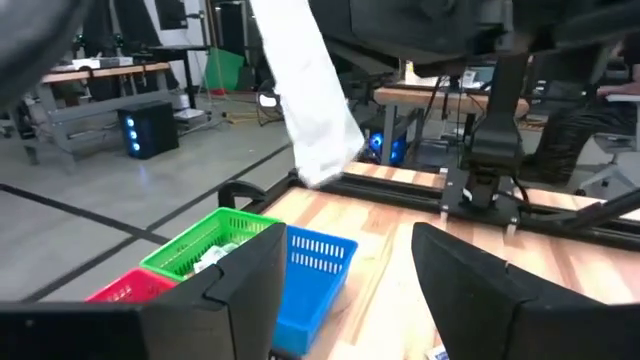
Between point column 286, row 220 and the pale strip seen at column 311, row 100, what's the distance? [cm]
I get 47.0 cm.
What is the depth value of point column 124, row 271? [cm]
Approximately 167.8 cm.
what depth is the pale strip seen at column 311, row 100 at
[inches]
I'd say 4.3 in.
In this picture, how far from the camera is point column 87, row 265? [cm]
Depth: 171.5 cm.
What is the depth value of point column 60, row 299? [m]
Its depth is about 1.491 m.
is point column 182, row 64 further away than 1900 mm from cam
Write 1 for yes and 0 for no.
1
